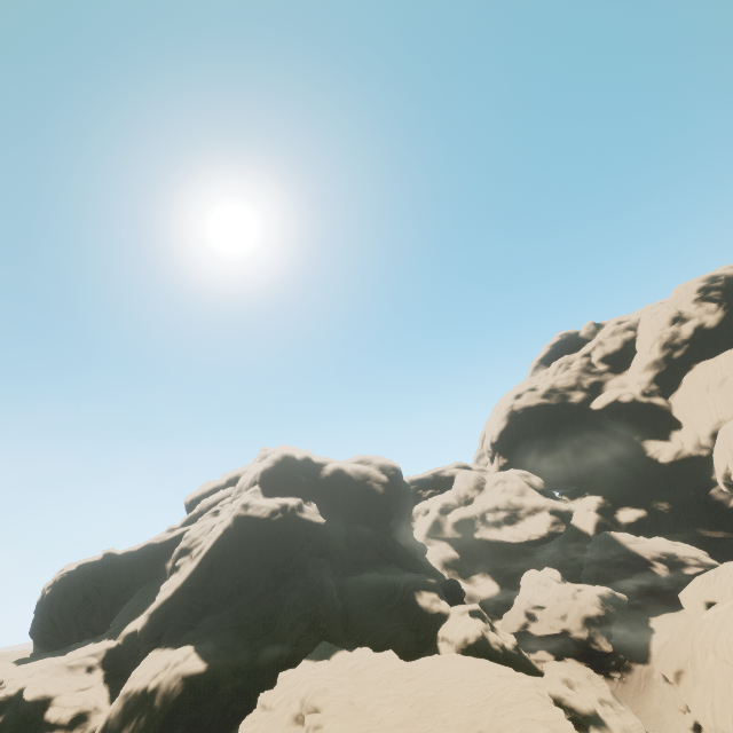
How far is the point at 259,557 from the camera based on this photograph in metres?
49.9

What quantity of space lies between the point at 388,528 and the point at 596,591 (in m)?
33.6

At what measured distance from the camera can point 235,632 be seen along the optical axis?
43344 millimetres

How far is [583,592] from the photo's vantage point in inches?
2227

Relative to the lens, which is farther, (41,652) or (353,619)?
(41,652)

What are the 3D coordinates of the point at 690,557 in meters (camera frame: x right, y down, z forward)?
(57.49, 33.89, 65.12)

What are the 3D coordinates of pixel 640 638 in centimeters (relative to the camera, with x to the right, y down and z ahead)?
(3857, 3825, 5153)

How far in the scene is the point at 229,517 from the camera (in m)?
55.6

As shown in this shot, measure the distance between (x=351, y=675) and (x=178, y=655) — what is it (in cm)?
1835

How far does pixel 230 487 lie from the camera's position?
73250 mm

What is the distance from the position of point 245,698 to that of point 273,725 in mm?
12348

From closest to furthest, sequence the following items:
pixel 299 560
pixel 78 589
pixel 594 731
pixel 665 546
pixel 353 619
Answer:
1. pixel 594 731
2. pixel 353 619
3. pixel 299 560
4. pixel 78 589
5. pixel 665 546

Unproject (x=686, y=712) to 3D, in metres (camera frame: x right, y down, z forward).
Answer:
(32.04, 34.68, 36.69)

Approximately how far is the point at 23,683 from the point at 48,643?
28800 millimetres

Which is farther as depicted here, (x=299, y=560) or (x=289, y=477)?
(x=289, y=477)

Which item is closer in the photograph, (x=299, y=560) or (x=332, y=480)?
(x=299, y=560)

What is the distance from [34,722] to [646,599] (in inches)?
3279

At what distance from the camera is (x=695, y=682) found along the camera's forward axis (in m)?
37.0

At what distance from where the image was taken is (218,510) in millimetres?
65188

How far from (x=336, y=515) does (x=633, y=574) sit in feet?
178

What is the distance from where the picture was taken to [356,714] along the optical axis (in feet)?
88.0

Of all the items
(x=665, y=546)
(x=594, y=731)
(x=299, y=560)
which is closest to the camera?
(x=594, y=731)

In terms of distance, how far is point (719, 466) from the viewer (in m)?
52.0
